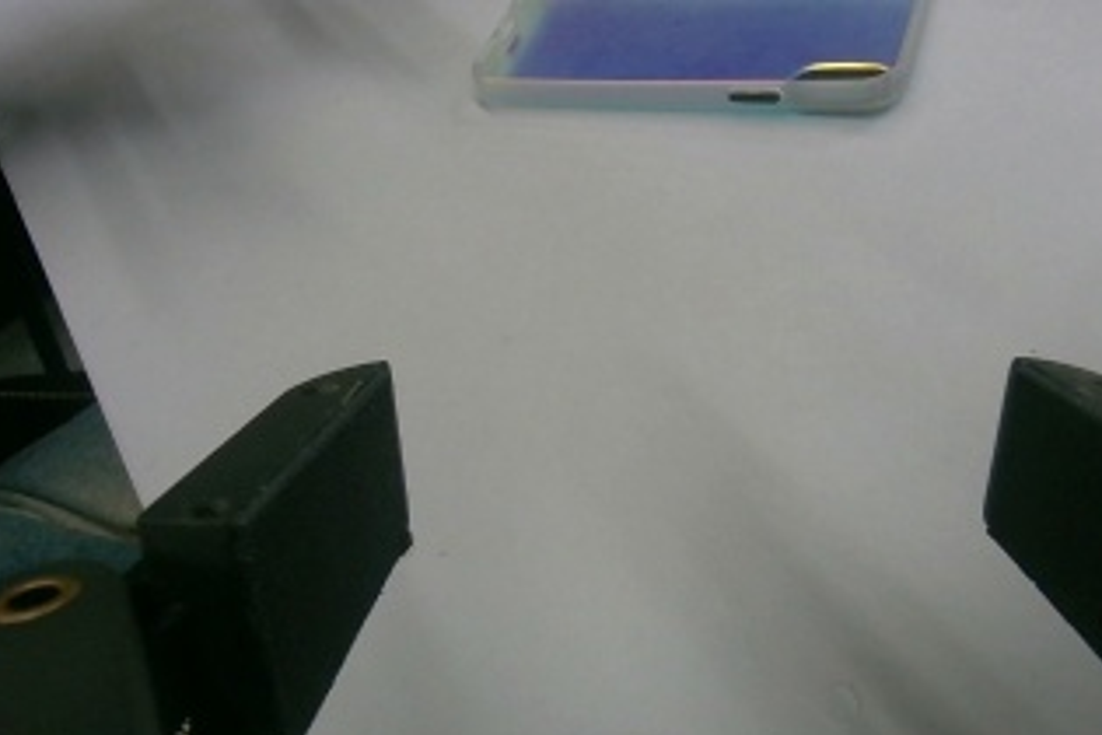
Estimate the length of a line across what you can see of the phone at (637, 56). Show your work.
Real size ≈ 15.3 cm
Edge pixels: (481, 56), (911, 56)
Size in the image = 911 − 481 = 430 px
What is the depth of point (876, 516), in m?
0.158
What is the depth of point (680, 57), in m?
0.256
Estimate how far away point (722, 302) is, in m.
0.197
